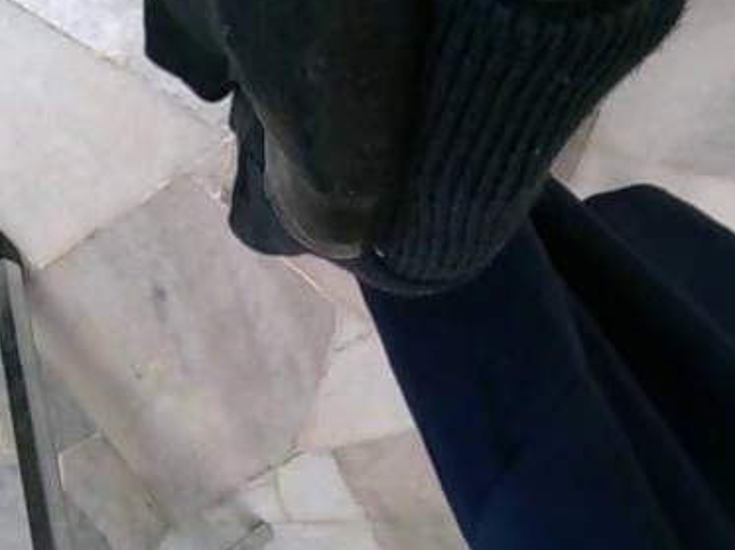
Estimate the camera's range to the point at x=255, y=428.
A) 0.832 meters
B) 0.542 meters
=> A
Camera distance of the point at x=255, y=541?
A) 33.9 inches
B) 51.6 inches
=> A
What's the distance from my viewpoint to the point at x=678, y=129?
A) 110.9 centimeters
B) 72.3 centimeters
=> B
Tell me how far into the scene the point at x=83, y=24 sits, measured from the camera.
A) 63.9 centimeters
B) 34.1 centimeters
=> A
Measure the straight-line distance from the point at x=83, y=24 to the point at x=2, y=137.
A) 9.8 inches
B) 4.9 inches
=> B
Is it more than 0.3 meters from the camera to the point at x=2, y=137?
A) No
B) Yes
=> B
